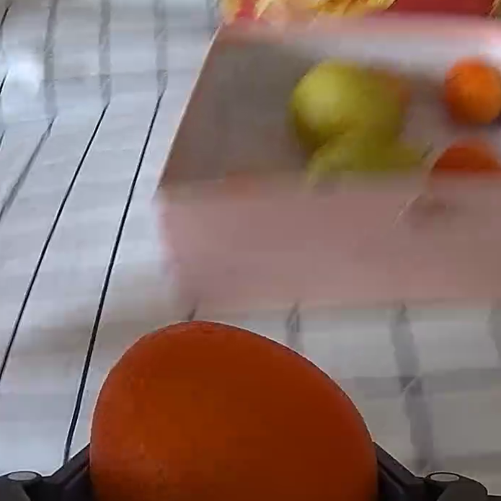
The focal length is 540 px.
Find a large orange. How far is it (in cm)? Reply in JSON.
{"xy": [235, 475], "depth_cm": 9.4}
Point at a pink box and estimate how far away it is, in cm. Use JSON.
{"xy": [251, 234], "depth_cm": 21.9}
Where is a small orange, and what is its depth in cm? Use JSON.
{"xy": [471, 91], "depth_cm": 30.2}
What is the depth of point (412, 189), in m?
0.19
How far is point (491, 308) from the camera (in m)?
0.23
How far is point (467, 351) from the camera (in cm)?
21.3
